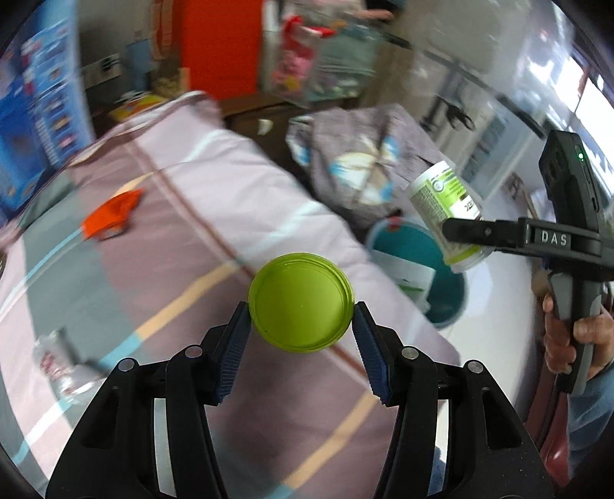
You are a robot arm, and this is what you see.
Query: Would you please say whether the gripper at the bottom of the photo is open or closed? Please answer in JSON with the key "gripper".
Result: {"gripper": "closed"}
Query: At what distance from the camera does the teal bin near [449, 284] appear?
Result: about 42.6cm
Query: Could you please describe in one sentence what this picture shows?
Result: A black gripper holds a round lime green object above a striped bed, while a person's hand on the right works a second gripper holding a white and green container near a teal bin.
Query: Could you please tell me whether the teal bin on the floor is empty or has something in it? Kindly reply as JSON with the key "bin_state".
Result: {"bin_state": "has something in it"}
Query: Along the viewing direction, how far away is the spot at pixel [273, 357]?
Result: about 20.8cm
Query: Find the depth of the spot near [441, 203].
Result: about 16.2cm
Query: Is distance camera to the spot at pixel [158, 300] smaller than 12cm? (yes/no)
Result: no
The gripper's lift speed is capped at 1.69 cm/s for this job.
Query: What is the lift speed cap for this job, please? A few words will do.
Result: 1.69 cm/s
